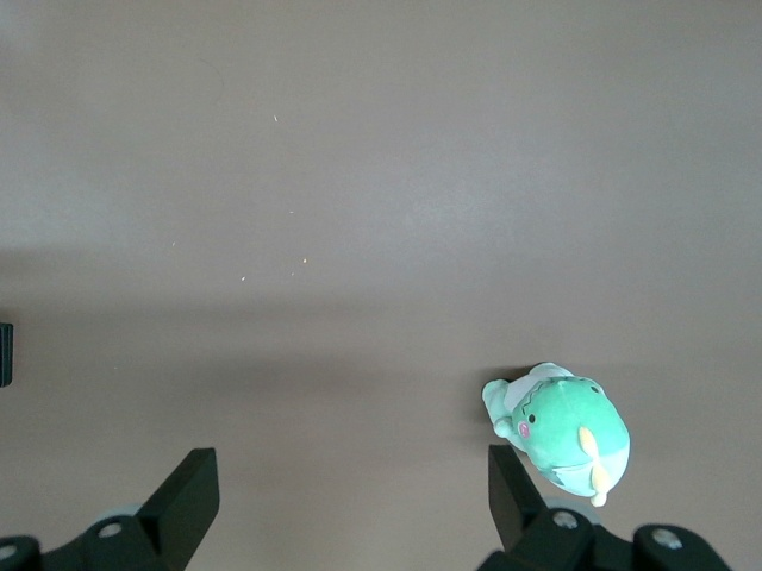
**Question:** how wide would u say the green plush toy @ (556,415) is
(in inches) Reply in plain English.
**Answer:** A grasp on the green plush toy @ (556,415) requires a jaw opening of about 3.9 in.

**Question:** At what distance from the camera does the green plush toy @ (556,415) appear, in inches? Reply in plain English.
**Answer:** The distance from the camera to the green plush toy @ (556,415) is 16.8 in.

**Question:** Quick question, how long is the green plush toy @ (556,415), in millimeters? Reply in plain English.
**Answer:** Physically, the green plush toy @ (556,415) is about 150 mm in length.

